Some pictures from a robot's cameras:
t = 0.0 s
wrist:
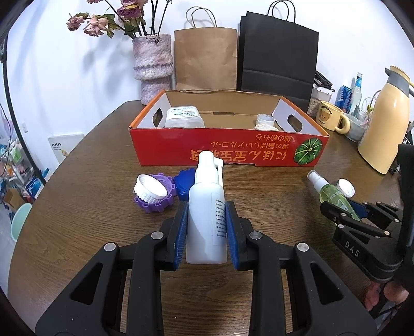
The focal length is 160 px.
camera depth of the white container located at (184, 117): 25.1 cm.
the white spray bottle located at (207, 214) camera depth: 10.1 cm.
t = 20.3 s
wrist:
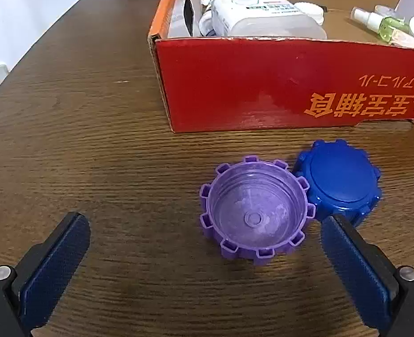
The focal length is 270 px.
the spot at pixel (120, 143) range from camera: 17.7 cm.
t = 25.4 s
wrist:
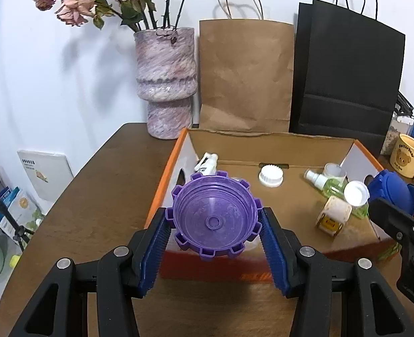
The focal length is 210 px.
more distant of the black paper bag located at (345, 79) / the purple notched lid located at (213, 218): The black paper bag.
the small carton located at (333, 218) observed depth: 22.1 cm.
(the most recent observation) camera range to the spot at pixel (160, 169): 35.9 cm.
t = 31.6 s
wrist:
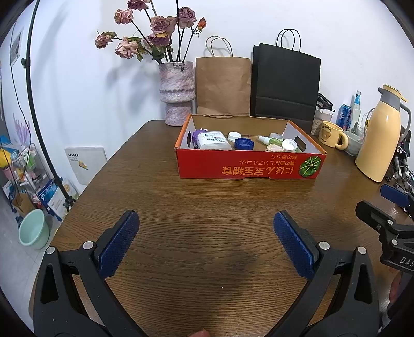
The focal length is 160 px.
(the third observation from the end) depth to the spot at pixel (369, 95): 14.8 cm.
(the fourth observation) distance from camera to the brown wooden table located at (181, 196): 28.0 cm.
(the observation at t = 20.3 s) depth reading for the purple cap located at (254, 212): 13.2 cm.
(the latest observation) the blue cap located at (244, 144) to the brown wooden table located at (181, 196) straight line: 22.3 cm.
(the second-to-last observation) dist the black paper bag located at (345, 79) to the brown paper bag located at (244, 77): 21.0 cm.
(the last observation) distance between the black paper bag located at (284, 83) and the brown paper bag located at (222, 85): 22.5 cm.
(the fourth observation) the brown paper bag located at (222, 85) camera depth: 52.2 cm.
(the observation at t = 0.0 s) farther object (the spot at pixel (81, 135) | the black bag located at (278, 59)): The spot at pixel (81, 135).
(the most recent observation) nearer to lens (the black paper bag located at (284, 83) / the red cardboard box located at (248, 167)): The red cardboard box.
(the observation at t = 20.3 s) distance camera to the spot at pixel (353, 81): 13.8 cm.
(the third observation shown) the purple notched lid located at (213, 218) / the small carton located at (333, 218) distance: 19.0 cm.
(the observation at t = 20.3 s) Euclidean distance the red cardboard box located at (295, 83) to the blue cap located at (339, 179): 5.7 cm.
